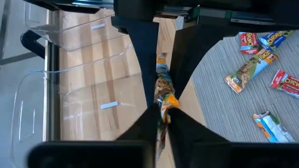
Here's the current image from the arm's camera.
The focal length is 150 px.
The green-and-orange granola bar @ [163, 86] and the spot at [244, 52] sit about 32 centimetres from each other.
The spot at [199, 85] and the spot at [159, 89] sit about 25 centimetres from each other.
The spot at [126, 97] and the spot at [56, 110] sit about 17 centimetres from each other.
The spot at [202, 135] and the spot at [11, 67] sit about 211 centimetres from each other.
